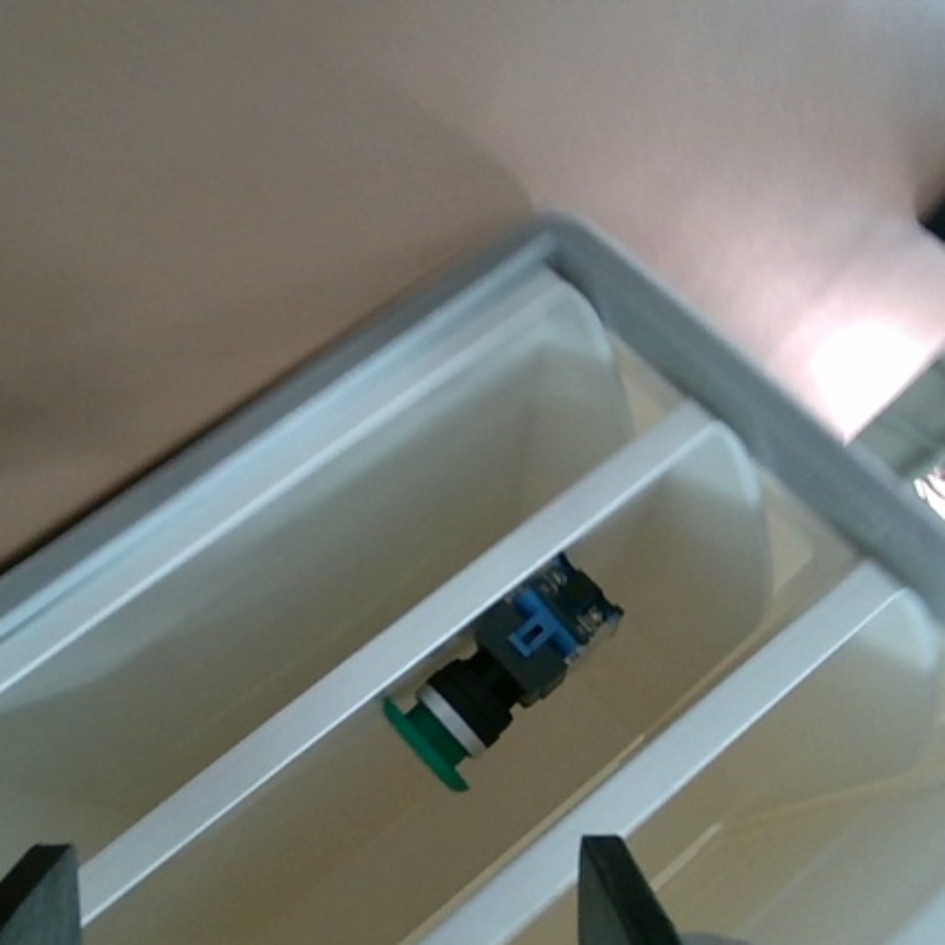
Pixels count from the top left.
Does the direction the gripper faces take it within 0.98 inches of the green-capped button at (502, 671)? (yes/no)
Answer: No
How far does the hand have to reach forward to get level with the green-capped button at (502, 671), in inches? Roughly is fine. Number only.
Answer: 4
